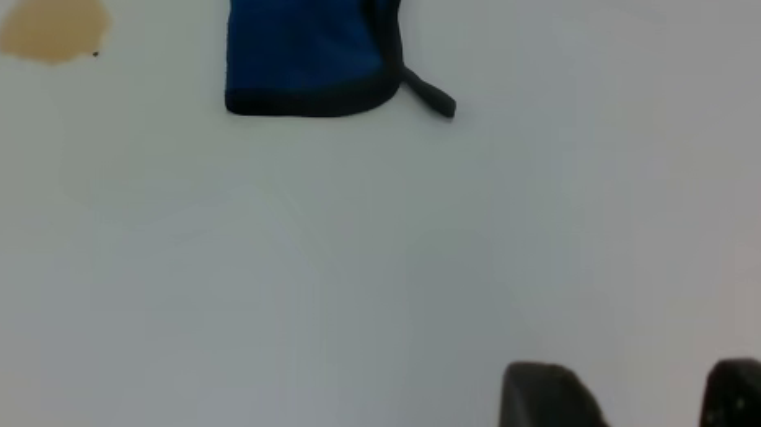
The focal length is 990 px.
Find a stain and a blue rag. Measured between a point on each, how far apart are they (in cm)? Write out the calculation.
Stain: pixel (56, 23), depth ≈ 61.4 cm
Blue rag: pixel (312, 23), depth ≈ 59.2 cm
Gap in the image plane ≈ 15.7 cm
Depth gap = 61.4 - 59.2 = 2.2 cm
Total distance = sqrt(gap in the image plane^2 + depth gap^2) = sqrt(15.7^2 + 2.2^2) = 15.9 cm
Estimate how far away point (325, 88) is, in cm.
56.8
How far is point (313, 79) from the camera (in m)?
0.572
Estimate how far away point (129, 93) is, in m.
0.584
